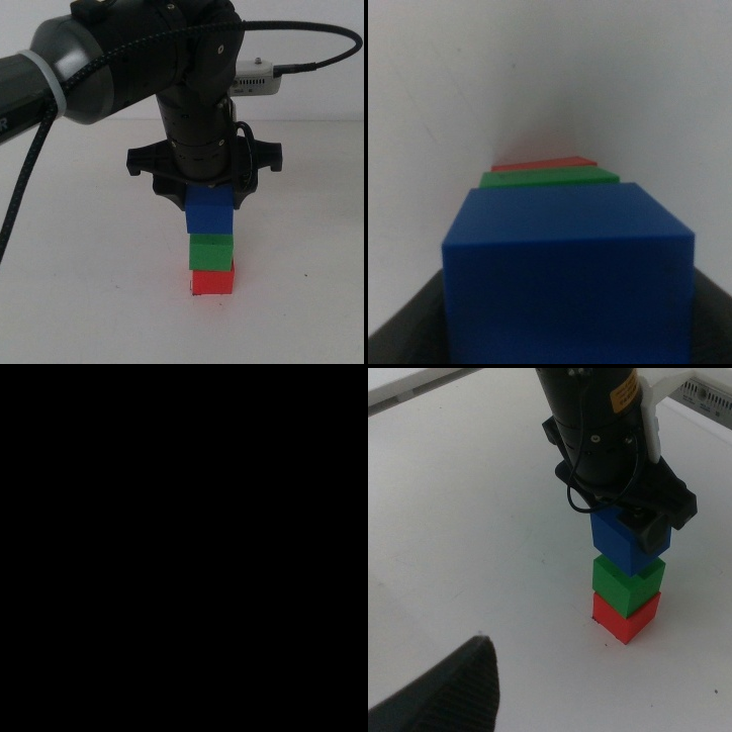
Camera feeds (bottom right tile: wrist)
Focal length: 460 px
(1) How far does the TCP still need to travel forward to reach the level of the blue cube at (628,541)? Report lengths in m. Digits only.
Solution: 0.249
